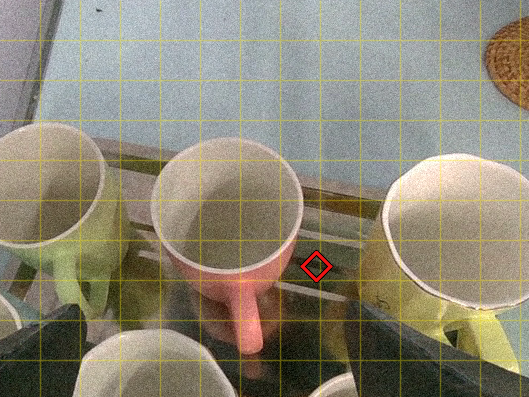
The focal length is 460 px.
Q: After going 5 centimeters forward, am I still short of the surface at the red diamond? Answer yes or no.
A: Yes.
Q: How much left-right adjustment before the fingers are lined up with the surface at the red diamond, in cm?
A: Right 7.5 centimeters.
